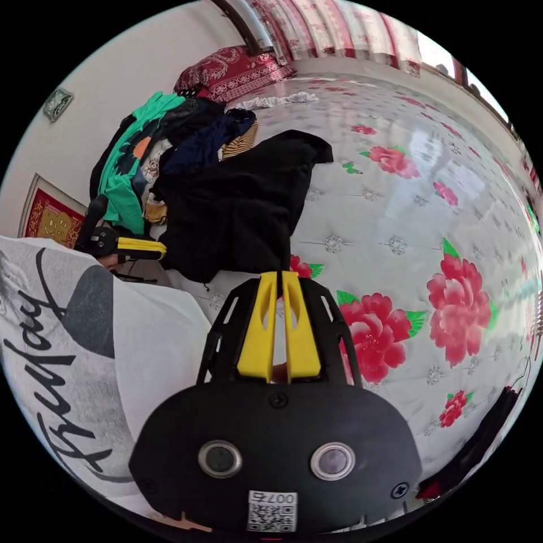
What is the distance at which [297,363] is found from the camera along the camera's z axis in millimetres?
61

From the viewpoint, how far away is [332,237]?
0.28m

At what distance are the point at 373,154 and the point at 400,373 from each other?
1.712ft

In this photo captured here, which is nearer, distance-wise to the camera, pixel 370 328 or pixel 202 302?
pixel 370 328

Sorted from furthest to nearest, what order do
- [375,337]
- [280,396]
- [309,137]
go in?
[309,137]
[375,337]
[280,396]

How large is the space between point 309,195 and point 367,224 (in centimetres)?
13.9

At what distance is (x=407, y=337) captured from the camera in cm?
19.2

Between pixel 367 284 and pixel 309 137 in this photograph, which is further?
pixel 309 137

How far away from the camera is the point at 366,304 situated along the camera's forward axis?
22.9 centimetres

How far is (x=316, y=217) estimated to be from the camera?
0.973 ft

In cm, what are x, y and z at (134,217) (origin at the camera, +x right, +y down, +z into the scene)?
(-63.9, -28.2, 53.9)

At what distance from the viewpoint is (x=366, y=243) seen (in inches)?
10.03

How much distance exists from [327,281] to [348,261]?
53mm

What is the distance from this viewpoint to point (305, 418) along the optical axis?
0.04 meters

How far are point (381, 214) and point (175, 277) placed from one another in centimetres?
50.4

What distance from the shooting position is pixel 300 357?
0.206ft

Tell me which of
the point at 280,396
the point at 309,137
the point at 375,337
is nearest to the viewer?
the point at 280,396

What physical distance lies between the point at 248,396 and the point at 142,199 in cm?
87.5

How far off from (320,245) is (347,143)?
0.38 meters

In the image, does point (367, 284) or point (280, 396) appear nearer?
point (280, 396)

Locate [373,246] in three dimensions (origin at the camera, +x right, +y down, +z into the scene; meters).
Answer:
(0.184, -0.057, 0.249)

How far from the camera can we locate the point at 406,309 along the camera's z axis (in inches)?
8.08

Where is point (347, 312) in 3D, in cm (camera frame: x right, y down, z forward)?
(12.1, 5.5, 23.5)
